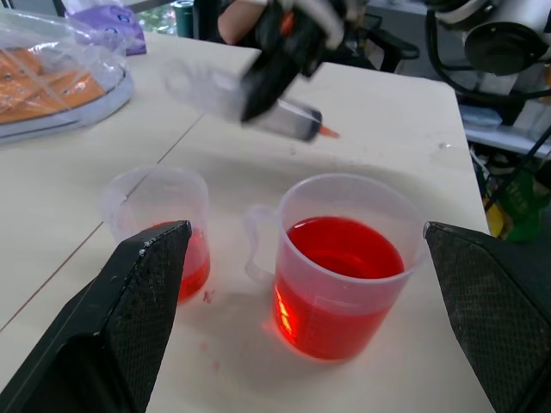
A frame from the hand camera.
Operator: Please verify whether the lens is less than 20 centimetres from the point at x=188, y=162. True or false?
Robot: false
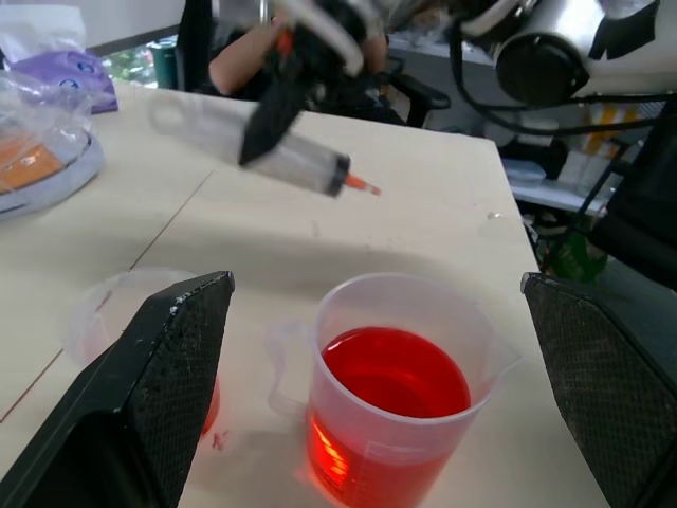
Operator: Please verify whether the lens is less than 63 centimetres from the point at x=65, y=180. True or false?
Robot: true
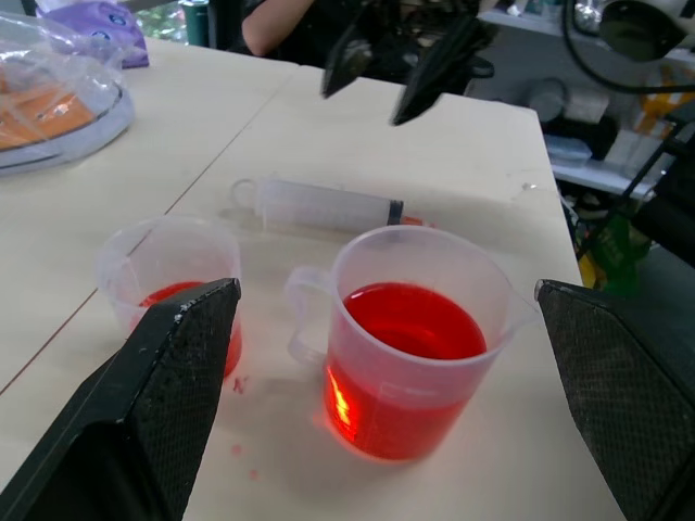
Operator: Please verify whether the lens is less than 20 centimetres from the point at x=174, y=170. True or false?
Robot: false
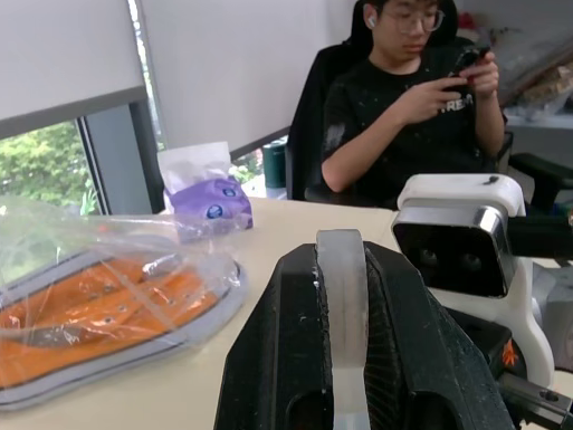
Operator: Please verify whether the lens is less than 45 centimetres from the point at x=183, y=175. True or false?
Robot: false
